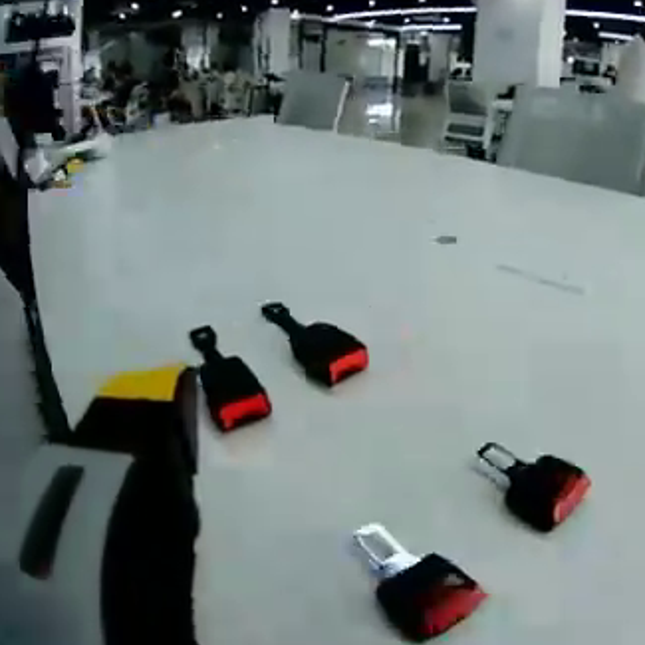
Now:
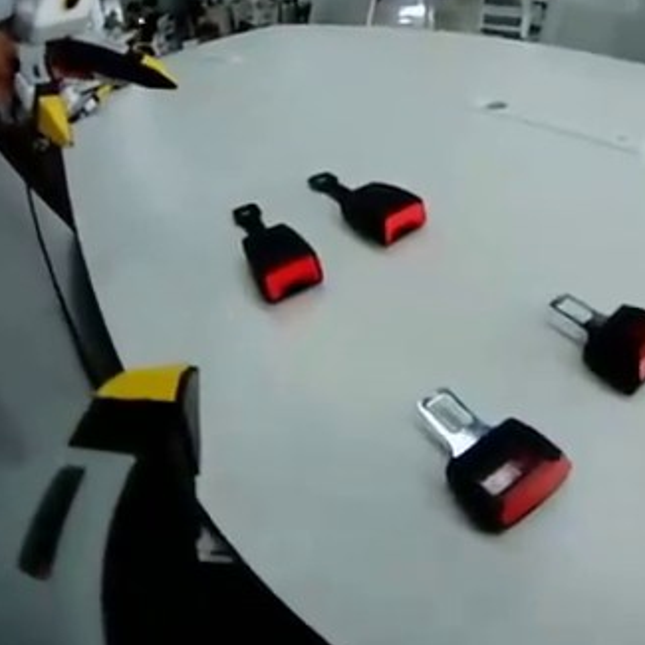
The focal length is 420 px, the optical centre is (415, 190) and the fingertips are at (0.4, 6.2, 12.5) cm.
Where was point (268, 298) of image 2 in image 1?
[221, 426]
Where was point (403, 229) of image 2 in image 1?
[347, 372]
